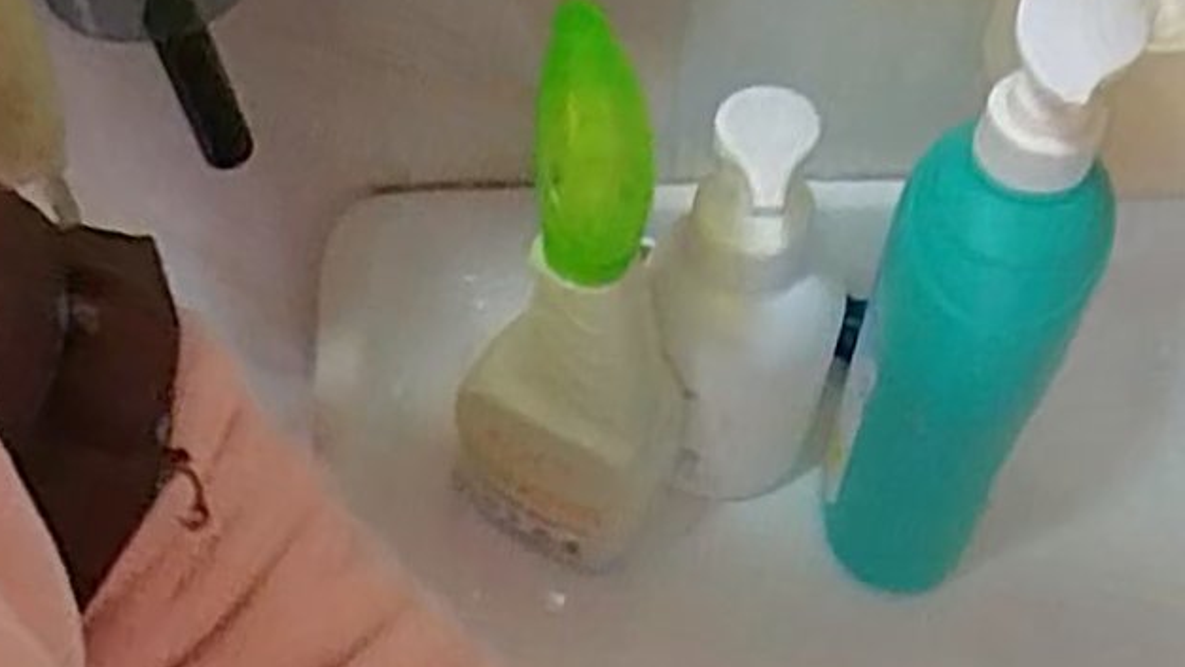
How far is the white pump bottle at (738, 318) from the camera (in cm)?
53.2
